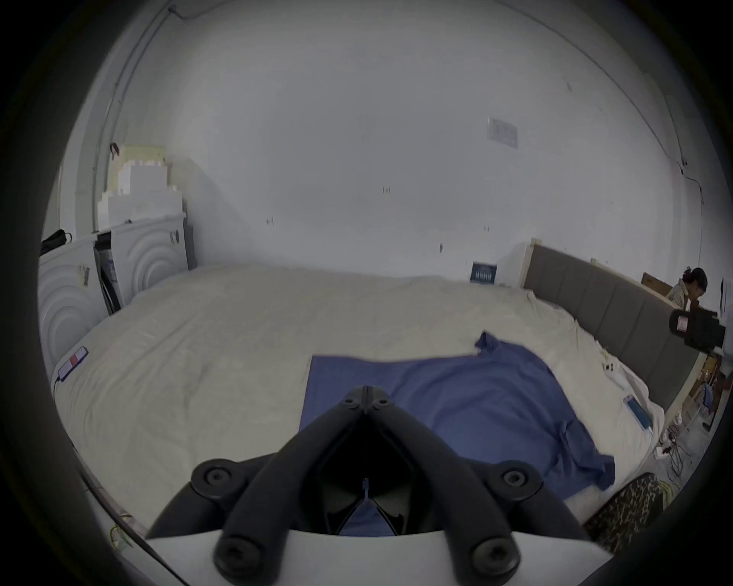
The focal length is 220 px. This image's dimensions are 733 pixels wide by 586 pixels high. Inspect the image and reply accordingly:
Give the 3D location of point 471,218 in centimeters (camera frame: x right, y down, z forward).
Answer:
(59.4, -42.8, 109.4)

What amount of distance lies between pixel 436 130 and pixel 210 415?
4.713ft

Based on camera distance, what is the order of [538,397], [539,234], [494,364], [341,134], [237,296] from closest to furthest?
1. [538,397]
2. [494,364]
3. [237,296]
4. [341,134]
5. [539,234]

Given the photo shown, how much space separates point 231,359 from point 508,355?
2.342 ft

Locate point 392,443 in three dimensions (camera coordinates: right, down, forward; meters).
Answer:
(0.010, 0.056, 0.068)

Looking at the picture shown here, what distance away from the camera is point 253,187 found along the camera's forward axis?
103.8 centimetres

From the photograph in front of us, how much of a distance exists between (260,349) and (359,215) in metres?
0.864

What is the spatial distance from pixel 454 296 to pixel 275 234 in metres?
1.009

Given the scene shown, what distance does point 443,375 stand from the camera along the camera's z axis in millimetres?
447

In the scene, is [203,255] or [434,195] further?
[203,255]

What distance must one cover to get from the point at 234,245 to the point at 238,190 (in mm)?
336

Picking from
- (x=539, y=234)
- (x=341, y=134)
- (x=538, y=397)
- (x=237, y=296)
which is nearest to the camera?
(x=538, y=397)

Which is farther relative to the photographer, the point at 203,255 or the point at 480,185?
the point at 203,255

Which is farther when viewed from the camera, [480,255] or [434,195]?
[480,255]

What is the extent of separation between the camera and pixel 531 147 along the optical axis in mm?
885

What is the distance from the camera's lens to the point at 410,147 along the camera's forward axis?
96.2cm

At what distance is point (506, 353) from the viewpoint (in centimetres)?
51.0

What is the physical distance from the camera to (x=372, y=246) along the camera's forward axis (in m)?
1.167

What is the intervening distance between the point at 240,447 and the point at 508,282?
1.524 m

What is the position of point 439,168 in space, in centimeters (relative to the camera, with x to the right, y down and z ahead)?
(39.2, -67.6, 99.9)

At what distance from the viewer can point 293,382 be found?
0.404 meters

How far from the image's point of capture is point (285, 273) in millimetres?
1046

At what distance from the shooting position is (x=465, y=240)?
1143mm
